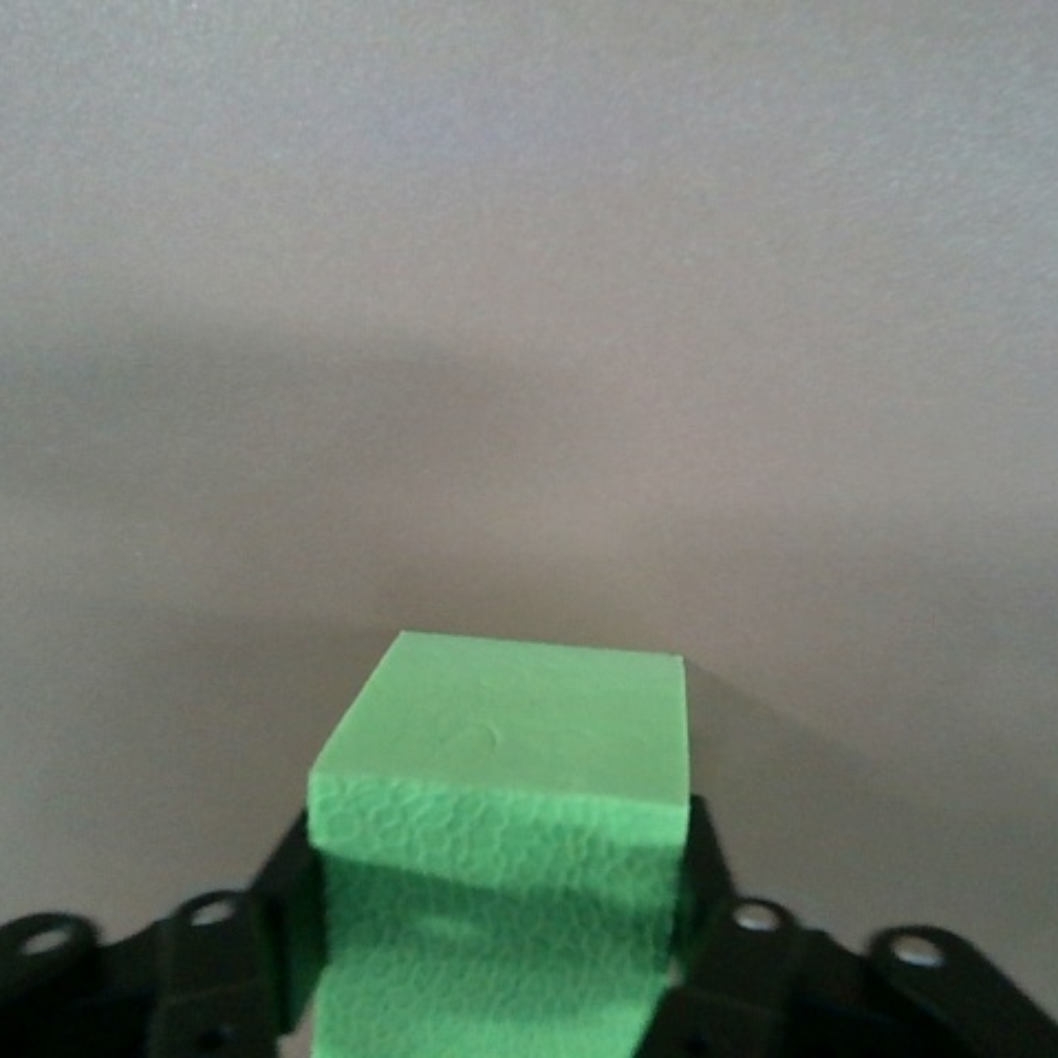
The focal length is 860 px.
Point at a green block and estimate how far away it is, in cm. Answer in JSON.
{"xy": [499, 783], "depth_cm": 12.9}
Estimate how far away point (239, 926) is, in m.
0.110
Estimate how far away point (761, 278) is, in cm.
15.4
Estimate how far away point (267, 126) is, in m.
0.153
